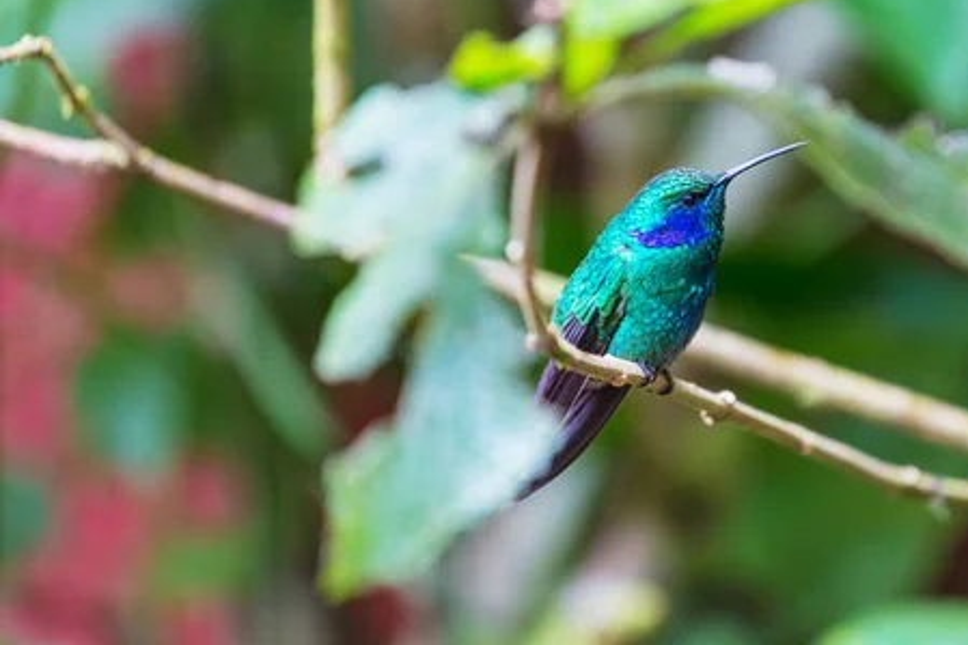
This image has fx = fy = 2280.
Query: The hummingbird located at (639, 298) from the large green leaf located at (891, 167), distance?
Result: Around 154 millimeters
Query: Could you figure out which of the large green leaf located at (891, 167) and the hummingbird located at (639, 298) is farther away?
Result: The large green leaf
